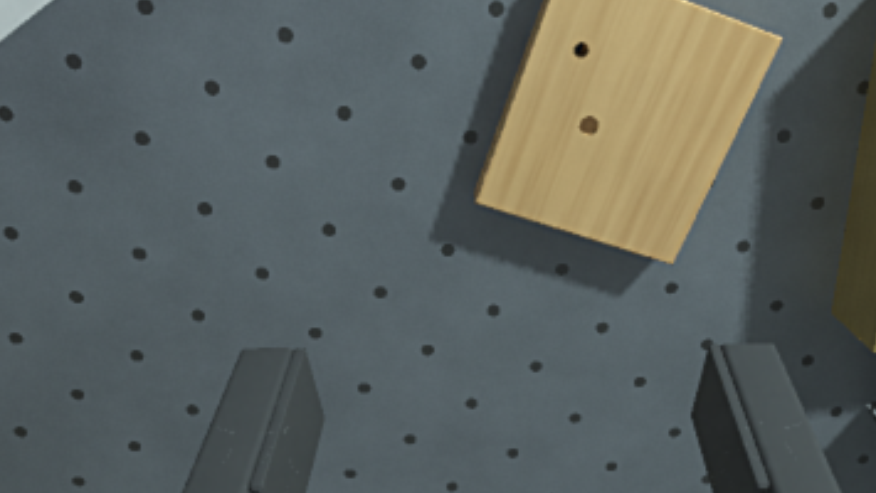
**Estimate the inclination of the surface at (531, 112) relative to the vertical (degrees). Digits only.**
90

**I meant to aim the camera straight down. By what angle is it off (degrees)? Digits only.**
24

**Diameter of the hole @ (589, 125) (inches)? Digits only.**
0.2

